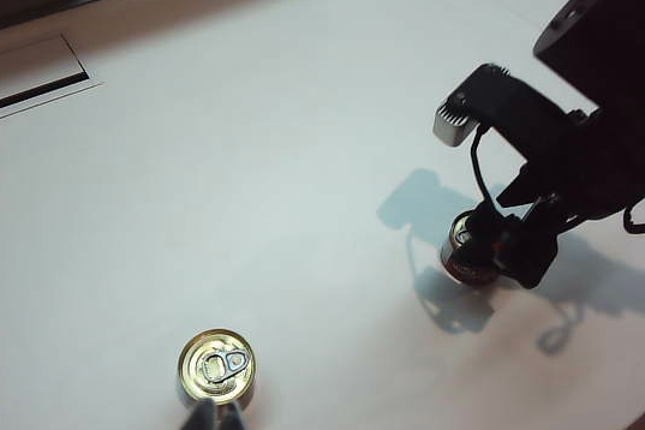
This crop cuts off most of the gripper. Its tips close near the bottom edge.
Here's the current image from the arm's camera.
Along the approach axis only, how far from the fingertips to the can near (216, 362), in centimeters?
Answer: About 19 centimeters, forward only.
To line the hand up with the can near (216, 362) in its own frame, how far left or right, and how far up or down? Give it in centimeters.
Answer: It's 3 centimeters to the left and 18 centimeters down in the gripper's frame.
